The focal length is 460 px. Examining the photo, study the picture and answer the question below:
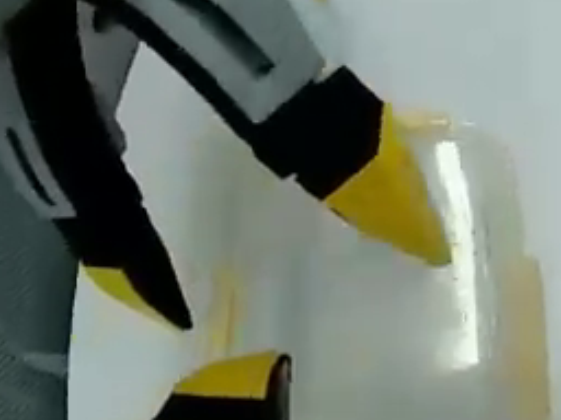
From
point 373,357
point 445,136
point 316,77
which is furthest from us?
point 445,136

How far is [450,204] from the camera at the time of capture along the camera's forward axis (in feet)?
0.746

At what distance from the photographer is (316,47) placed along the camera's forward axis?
0.280 ft

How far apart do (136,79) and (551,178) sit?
12.42 inches

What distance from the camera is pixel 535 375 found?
182mm

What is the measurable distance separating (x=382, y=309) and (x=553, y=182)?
111 mm

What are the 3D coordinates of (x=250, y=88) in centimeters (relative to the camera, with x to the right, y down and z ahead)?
(-0.7, -2.4, 9.1)

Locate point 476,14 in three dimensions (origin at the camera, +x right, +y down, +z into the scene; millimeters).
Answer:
(126, -131, 266)

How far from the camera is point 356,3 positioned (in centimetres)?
30.7

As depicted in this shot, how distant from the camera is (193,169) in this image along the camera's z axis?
30.0 cm

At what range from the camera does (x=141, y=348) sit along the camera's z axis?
266mm

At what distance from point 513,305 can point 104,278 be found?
0.182m

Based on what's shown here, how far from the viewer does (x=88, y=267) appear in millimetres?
174

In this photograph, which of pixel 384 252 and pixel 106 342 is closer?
pixel 384 252

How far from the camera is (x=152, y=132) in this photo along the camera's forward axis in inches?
12.95

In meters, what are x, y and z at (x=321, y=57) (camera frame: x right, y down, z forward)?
(0.007, -0.029, 0.086)

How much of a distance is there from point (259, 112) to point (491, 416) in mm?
176

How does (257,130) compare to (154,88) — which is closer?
(257,130)

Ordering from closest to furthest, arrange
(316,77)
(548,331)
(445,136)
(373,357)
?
(316,77)
(548,331)
(373,357)
(445,136)

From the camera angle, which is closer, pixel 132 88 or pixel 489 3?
pixel 489 3

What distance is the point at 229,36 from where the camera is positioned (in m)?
0.088

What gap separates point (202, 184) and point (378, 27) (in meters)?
0.157

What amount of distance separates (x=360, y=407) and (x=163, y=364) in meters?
0.116
